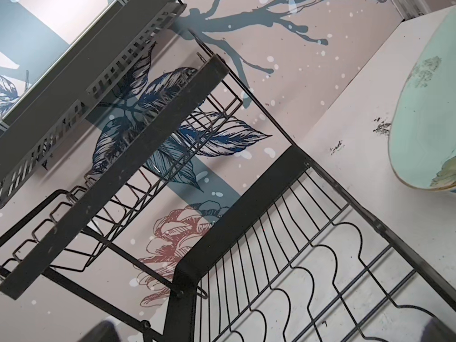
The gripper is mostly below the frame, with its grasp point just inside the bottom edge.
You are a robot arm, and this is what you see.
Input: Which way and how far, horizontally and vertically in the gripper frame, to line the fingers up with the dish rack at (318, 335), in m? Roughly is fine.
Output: To center the dish rack at (318, 335) on the tool axis, the gripper moves 0.05 metres right and 0.18 metres down.
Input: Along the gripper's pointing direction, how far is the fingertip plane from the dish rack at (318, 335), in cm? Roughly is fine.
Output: 12 centimetres in the pointing direction.
